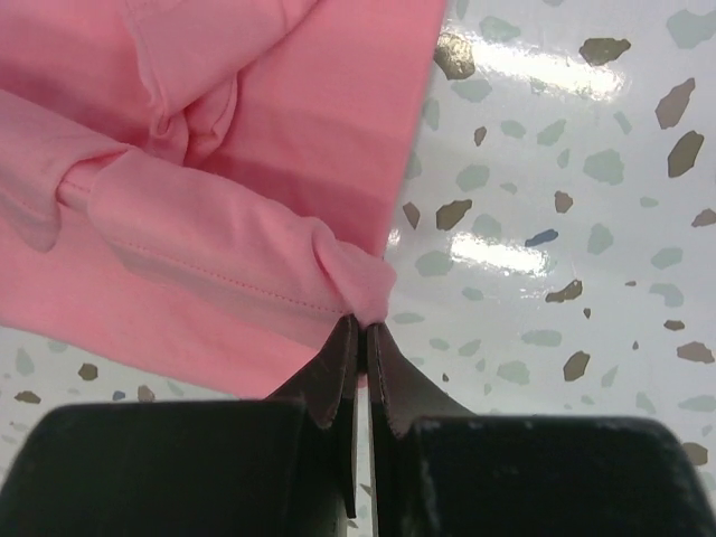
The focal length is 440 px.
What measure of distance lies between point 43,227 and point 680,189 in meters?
0.27

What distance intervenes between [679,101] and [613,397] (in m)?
0.16

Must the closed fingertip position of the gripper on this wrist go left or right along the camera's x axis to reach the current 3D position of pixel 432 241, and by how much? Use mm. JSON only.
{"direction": "right", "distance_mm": 35}

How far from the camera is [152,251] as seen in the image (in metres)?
0.14

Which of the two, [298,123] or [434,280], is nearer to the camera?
[298,123]

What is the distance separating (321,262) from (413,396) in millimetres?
65

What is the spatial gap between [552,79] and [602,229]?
0.247ft

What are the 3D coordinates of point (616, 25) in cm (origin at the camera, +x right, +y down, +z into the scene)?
(10.3, -10.3, 17.9)

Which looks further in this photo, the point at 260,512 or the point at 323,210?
the point at 323,210

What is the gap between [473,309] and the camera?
23.7 centimetres

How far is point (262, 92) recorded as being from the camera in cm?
19.8

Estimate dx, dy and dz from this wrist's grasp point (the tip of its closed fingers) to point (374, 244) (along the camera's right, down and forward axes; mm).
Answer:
(5, -33, 71)

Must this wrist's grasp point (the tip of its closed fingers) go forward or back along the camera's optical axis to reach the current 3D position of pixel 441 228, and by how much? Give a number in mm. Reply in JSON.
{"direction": "forward", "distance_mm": 71}

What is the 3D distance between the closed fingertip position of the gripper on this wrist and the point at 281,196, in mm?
95

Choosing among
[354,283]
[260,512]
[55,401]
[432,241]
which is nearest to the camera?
[260,512]

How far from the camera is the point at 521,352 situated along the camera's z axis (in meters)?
0.24

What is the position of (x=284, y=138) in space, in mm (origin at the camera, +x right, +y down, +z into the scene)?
(-38, -64, 204)

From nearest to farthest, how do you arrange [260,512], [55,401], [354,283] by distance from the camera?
[260,512], [354,283], [55,401]

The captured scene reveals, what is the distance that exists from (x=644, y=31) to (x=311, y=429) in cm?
21.4

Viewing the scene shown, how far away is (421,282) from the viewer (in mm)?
234

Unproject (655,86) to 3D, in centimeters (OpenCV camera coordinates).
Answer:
(12.3, -8.1, 18.6)

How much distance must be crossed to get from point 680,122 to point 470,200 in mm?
96

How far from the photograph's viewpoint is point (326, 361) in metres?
0.10

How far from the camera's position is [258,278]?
14.0 cm

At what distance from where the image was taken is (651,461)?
31 millimetres

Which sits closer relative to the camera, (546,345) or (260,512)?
(260,512)

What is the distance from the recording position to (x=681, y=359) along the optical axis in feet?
0.78
